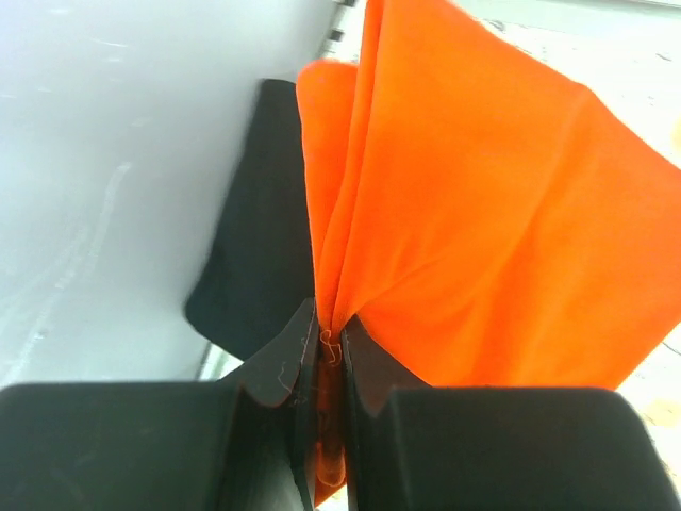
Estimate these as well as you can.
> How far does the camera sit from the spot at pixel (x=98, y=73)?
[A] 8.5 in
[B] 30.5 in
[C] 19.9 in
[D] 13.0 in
A
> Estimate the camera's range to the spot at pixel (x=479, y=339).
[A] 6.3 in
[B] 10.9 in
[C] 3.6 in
A
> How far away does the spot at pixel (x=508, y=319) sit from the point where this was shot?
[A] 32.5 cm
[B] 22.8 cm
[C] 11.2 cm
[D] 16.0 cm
D
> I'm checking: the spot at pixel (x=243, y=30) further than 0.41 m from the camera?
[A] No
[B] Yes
A
